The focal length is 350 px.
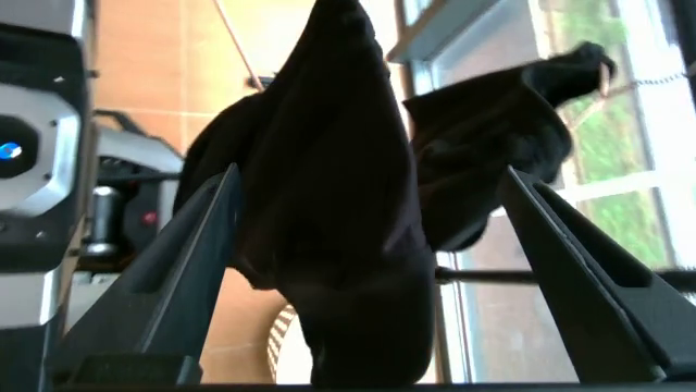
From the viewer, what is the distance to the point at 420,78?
4.933 ft

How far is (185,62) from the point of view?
1.28 meters

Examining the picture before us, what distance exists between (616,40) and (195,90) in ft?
4.19

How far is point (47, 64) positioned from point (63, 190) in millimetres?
151

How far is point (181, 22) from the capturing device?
1.30 meters

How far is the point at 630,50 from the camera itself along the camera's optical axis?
0.80 metres

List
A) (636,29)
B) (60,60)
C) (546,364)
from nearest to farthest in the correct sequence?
(60,60) → (636,29) → (546,364)

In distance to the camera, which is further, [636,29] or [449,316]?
[449,316]

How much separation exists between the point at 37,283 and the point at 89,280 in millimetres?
681

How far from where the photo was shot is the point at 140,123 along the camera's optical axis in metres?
1.20

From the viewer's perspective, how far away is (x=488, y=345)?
1.34 m

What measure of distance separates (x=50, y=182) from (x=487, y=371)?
148.8 centimetres

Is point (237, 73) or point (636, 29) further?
point (237, 73)

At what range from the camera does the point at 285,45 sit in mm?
1424

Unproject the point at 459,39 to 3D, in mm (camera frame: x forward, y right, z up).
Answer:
(1330, 437, 588)

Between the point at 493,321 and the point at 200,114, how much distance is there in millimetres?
1331

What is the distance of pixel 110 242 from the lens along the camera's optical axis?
3.091ft

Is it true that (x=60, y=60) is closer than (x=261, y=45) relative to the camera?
Yes

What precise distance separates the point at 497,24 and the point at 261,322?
4.312ft

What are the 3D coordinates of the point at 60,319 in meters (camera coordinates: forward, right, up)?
(0.356, -0.293, -0.129)

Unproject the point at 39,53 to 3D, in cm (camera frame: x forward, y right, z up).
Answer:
(40.3, -35.4, 16.2)

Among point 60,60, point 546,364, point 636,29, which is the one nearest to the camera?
point 60,60

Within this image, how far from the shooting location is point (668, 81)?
29.32 inches
